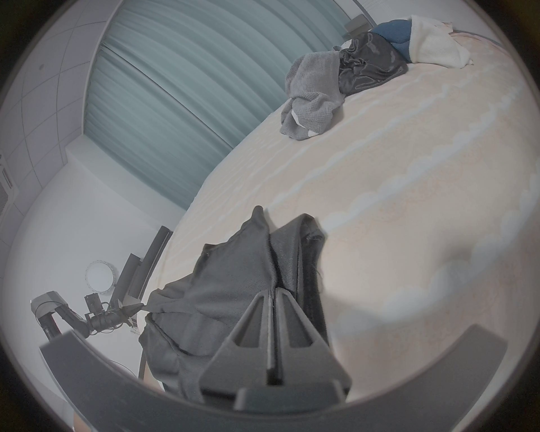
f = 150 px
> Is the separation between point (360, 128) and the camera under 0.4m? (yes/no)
Yes.
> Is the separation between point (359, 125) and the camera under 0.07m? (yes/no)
No.
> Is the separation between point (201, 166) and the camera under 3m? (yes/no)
Yes.
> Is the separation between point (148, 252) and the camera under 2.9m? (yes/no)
Yes.
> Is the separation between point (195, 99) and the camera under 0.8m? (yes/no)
No.
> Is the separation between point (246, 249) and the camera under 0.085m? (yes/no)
No.
